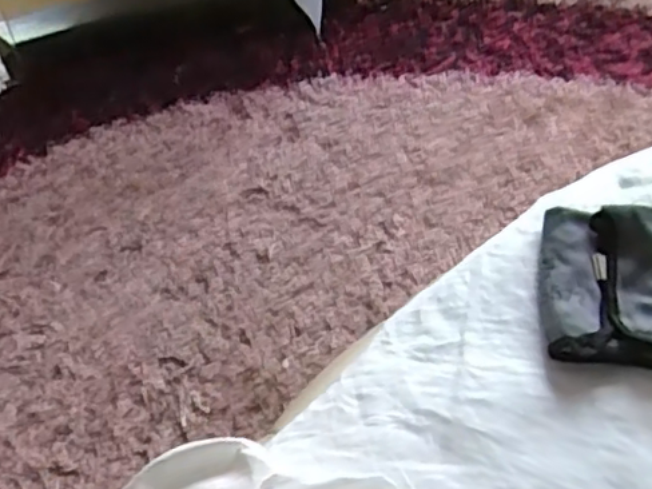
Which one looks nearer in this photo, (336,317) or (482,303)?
(482,303)

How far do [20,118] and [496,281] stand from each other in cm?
111.8

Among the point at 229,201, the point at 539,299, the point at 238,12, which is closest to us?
the point at 539,299

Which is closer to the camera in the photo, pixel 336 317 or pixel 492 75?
pixel 336 317

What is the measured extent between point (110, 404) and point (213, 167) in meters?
0.47

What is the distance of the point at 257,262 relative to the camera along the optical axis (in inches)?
51.21

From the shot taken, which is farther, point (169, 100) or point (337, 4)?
point (337, 4)

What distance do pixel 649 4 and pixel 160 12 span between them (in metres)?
1.08

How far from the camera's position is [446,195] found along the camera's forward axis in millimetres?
1394

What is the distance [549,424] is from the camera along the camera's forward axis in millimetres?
579

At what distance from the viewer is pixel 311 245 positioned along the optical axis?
4.345 ft

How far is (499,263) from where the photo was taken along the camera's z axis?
2.218 feet

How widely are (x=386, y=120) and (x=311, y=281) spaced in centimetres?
41.0

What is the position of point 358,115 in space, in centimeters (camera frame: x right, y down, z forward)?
(6.5, -25.4, 152.7)

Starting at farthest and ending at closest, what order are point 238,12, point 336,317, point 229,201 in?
point 238,12
point 229,201
point 336,317

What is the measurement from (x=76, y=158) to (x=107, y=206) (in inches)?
5.62

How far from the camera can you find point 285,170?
1.42 m

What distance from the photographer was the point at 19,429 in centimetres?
111.6

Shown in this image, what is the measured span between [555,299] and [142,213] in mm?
895

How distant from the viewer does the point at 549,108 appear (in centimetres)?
154.2

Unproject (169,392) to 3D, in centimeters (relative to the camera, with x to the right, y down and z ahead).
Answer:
(-23.0, 21.6, 114.5)

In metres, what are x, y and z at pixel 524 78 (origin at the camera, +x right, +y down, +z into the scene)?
(0.414, -0.347, 1.610)

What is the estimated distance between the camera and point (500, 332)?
63.1cm
